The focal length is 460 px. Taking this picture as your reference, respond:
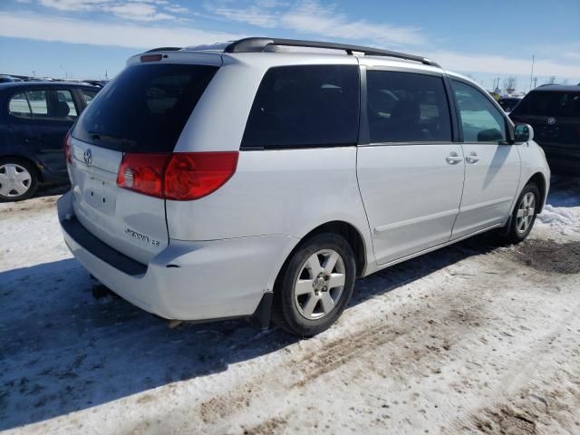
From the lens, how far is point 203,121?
2395 millimetres

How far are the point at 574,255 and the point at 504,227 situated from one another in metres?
0.79

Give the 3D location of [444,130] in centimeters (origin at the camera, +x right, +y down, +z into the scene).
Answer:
(130, -74, 387)

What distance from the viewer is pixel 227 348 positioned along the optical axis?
300 cm

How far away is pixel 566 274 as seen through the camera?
4.46 metres

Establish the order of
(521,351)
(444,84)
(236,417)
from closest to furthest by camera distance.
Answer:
(236,417), (521,351), (444,84)

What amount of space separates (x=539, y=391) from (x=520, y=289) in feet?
5.11

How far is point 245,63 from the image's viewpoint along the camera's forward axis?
2570 mm

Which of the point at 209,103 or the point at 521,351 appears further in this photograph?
the point at 521,351

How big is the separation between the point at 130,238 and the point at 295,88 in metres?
1.33

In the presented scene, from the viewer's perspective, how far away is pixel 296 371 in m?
2.78

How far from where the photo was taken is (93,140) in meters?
2.86

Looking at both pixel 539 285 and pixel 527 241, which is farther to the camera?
pixel 527 241

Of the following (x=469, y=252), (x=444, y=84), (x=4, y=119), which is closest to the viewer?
(x=444, y=84)

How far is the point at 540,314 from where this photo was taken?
3.60 m

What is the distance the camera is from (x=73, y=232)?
310 cm

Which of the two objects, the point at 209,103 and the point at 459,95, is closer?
the point at 209,103

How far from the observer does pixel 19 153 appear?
6219 mm

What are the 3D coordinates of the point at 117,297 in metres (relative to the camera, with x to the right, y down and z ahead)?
(-1.29, 0.60, 3.42)

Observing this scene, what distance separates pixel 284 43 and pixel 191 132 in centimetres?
97

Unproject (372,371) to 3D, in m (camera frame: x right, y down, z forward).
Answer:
(0.51, 0.94, 2.80)

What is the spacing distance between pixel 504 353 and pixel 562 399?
46 cm

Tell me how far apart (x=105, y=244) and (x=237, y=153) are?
1092mm
